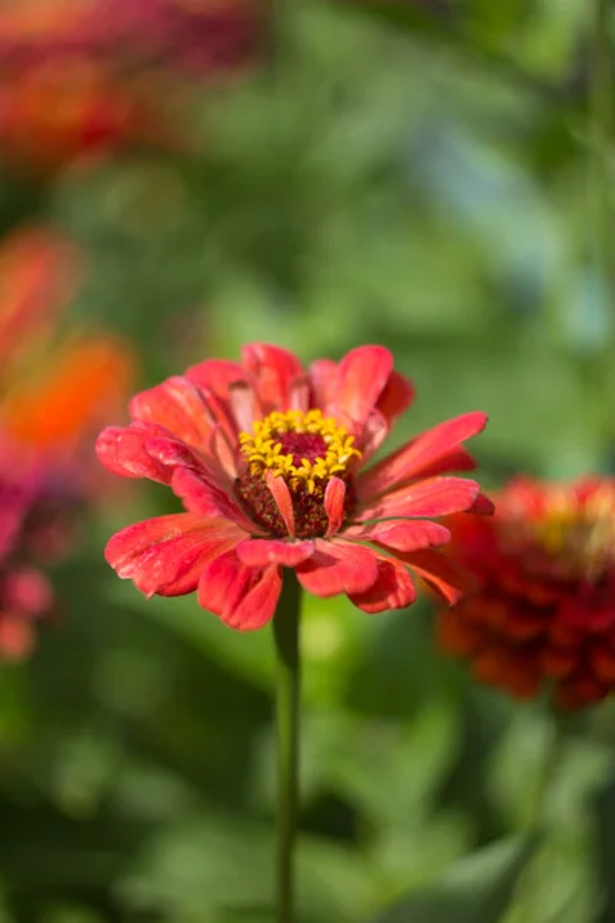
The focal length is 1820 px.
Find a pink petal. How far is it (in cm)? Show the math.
Pixel: (169, 551)
Endpoints: (111, 565), (243, 534)
Apparent span = √((243 − 111)² + (565 − 534)²) = 136 px
Physical span ≈ 2.0 cm
Depth = focal length × physical span ÷ apparent span = 1820 × 2.0 ÷ 136 = 26.8 cm
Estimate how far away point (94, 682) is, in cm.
43.8
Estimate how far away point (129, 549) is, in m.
0.275
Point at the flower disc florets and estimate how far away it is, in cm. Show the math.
Pixel: (297, 466)
Endpoints: (269, 531), (320, 411)
Apparent span = √((320 − 269)² + (531 − 411)²) = 130 px
Physical span ≈ 2.2 cm
Depth = focal length × physical span ÷ apparent span = 1820 × 2.2 ÷ 130 = 30.8 cm
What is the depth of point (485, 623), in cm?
32.7
